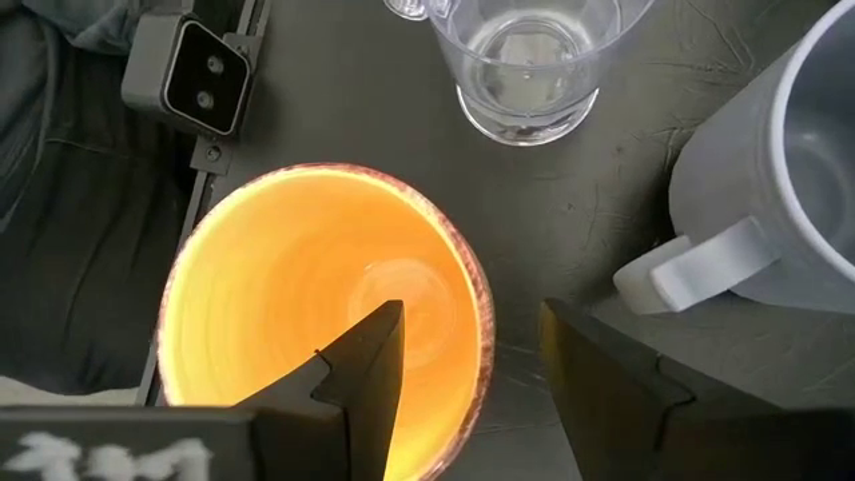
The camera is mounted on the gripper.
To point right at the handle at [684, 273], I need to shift 5.8 centimetres to the right and 0.7 centimetres up.
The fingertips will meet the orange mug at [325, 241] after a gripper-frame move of 4.9 centimetres to the left, 0.1 centimetres up and 5.0 centimetres forward.
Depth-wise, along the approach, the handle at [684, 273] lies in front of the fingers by 0.9 centimetres.
